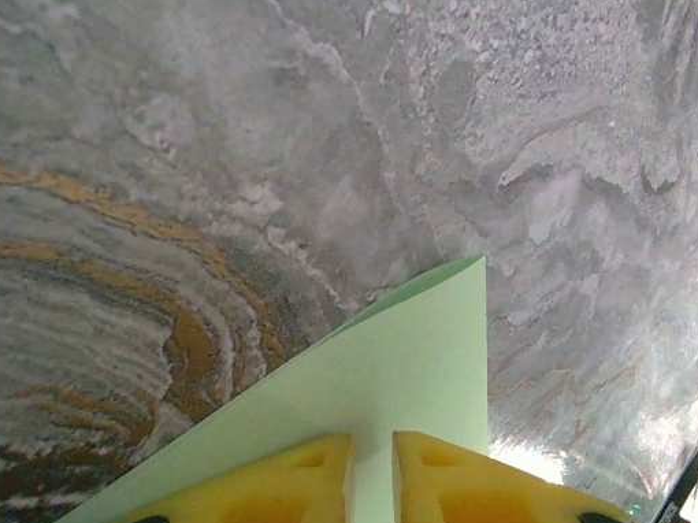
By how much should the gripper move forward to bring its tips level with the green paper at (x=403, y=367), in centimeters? 1.1 centimeters
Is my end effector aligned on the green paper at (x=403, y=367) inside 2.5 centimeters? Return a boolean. true
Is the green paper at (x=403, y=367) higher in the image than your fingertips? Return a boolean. true
